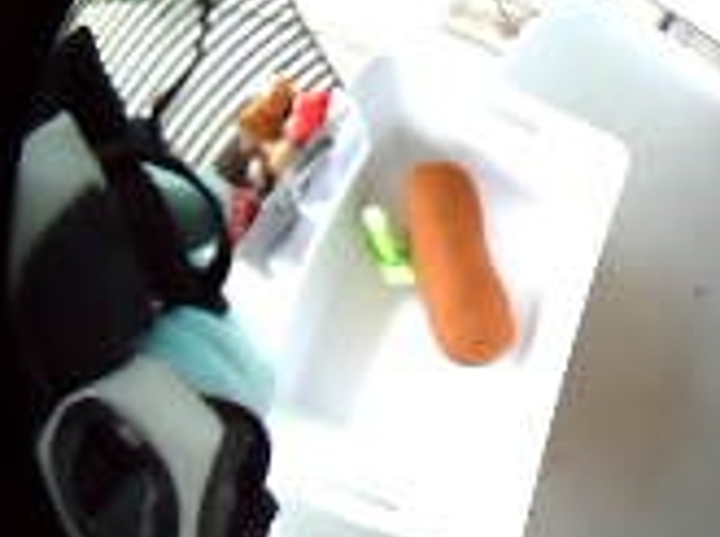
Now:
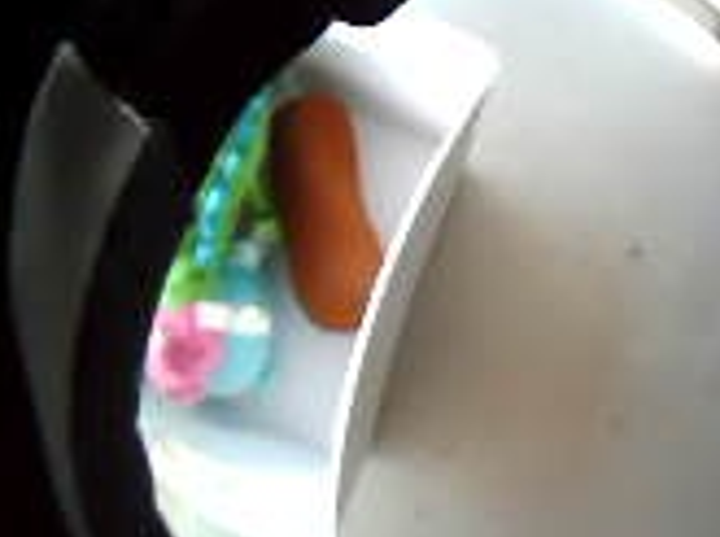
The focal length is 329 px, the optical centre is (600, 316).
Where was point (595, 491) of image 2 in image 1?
[670, 498]
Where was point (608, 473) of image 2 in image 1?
[681, 482]
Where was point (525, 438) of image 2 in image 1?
[615, 453]
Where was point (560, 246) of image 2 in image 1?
[640, 290]
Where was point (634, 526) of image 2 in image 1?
[701, 529]
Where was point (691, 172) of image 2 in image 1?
out of view
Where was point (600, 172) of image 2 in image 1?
[667, 224]
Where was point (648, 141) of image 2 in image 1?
[703, 195]
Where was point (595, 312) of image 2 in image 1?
[670, 344]
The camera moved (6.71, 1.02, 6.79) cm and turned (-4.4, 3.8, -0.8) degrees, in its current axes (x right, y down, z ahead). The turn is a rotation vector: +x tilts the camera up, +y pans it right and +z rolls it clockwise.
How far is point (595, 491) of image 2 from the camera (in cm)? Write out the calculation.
Same point in image 1: (670, 498)
Lens distortion: too large to triangulate
Depth by eye ~ 34.4 cm
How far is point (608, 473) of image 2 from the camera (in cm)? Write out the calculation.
Same point in image 1: (681, 482)
Lens distortion: too large to triangulate
Depth by eye ~ 35.2 cm
